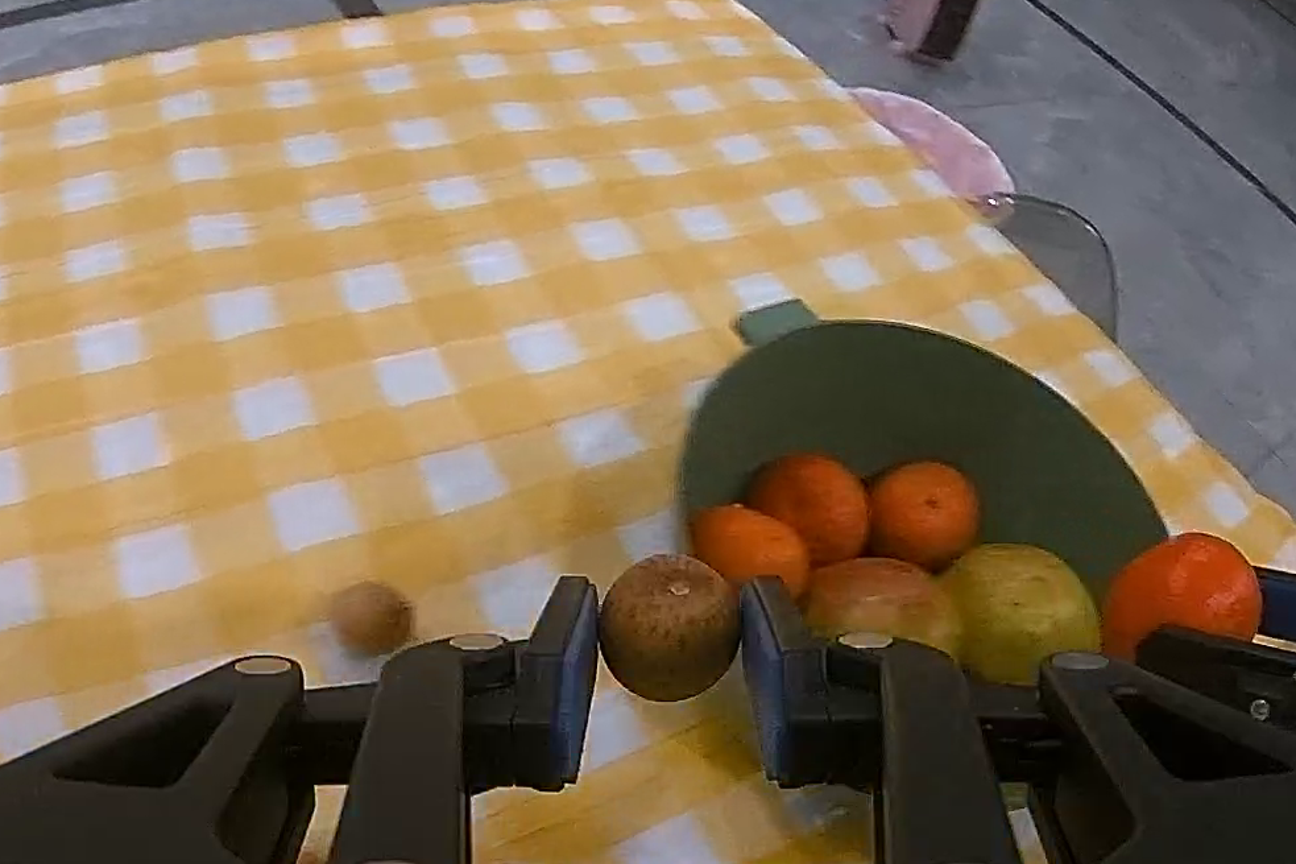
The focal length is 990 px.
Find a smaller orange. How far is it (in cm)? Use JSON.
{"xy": [745, 544], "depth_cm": 31.9}
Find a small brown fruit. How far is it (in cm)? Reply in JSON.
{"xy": [673, 632], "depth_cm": 14.5}
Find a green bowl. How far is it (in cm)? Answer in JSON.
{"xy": [870, 395], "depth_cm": 39.3}
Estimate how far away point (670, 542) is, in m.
0.383
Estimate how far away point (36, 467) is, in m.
0.323
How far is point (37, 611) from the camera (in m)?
0.286
